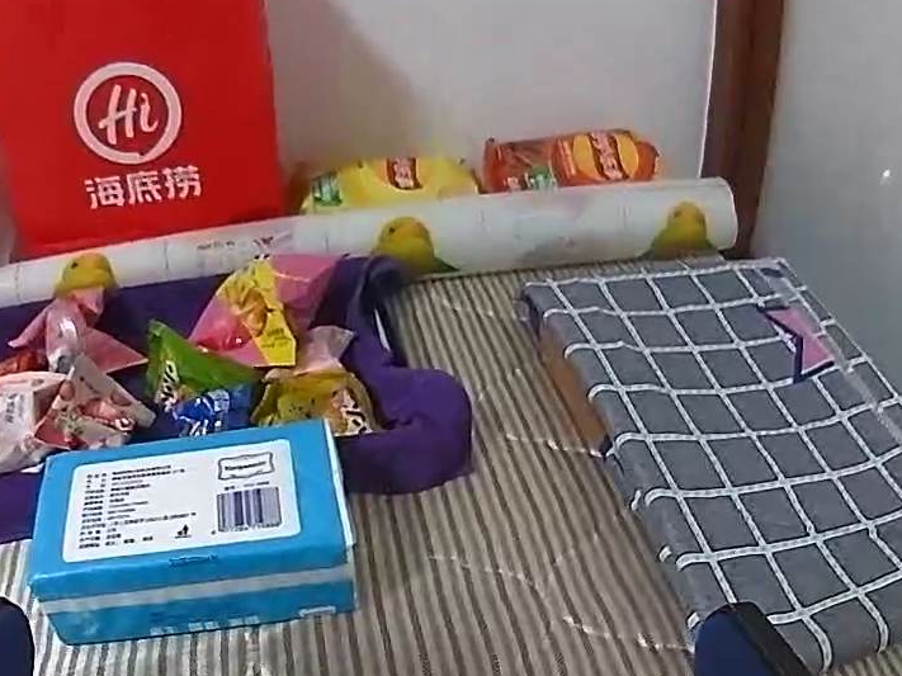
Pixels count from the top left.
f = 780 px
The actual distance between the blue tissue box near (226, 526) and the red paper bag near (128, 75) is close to 0.367 meters.
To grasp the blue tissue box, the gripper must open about 0.098 meters.
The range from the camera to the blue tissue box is 0.354 meters.
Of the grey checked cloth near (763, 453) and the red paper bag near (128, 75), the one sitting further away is the red paper bag.
